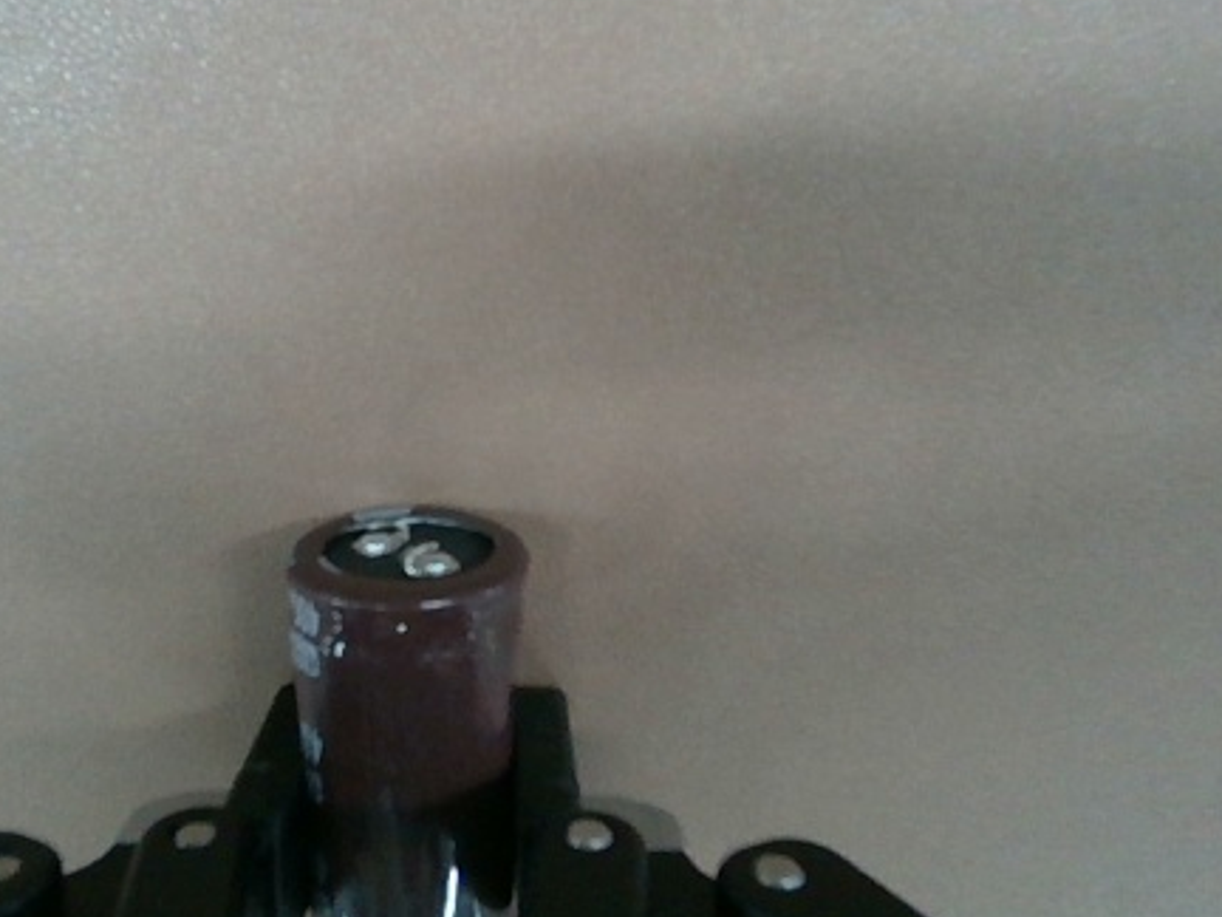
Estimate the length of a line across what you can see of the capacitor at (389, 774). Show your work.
True size ≈ 2.4 cm
Edge pixels: (306, 774), (507, 774)
Size in the image = 507 − 306 = 201 px
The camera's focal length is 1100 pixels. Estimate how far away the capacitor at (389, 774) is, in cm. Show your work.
Distance from the camera = focal length × true size / size in the image = 1100 × 2.4 / 201 = 13.1 cm
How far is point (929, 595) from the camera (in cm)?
14.9
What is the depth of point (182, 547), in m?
0.150
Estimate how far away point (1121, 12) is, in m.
0.132
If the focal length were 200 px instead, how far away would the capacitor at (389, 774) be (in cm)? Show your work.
Distance from the camera = focal length × true size / size in the image = 200 × 2.4 / 201 = 2.4 cm
